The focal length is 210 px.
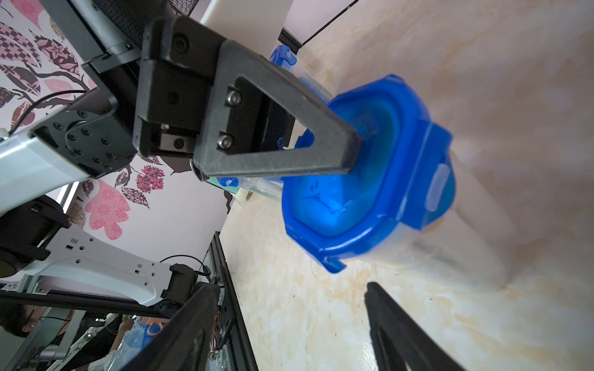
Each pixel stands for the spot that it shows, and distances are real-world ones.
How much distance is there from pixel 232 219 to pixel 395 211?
0.674 m

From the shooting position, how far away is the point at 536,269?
137 mm

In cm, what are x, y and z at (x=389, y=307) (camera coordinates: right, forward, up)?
(3.8, 7.8, -4.5)

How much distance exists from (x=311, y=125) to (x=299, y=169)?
0.019 metres

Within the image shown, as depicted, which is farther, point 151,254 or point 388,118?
point 151,254

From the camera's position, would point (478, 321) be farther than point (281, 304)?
No

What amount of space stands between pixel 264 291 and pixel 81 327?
0.794 m

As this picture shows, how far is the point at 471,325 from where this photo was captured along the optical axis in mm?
151

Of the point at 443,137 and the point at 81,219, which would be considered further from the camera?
the point at 81,219

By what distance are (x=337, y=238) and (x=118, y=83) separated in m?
0.206

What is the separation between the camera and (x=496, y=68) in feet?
0.657

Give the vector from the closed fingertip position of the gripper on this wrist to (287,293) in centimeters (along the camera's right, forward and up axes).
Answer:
(-0.3, 23.2, -11.8)

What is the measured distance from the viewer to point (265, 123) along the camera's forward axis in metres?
0.123

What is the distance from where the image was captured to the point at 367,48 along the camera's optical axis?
0.403 meters

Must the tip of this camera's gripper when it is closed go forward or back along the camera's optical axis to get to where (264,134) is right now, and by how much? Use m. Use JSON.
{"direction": "forward", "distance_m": 0.030}

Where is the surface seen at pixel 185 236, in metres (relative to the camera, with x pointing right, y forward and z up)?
(-0.381, 0.766, -0.201)

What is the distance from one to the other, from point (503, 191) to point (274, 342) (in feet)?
1.071

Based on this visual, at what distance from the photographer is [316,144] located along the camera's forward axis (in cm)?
8.8

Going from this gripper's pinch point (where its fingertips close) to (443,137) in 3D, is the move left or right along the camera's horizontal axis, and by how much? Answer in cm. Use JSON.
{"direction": "right", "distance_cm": 5.4}

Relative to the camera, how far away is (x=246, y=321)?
39.6 centimetres

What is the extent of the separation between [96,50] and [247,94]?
0.136 metres

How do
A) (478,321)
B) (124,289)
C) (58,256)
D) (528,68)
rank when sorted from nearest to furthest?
(478,321)
(528,68)
(58,256)
(124,289)

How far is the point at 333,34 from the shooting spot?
56.2 centimetres

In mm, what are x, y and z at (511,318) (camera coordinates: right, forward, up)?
(147, 138, -86)

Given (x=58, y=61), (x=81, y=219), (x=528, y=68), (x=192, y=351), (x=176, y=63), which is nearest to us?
(x=192, y=351)

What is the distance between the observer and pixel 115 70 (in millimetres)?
167

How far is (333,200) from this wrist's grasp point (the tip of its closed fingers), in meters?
0.046
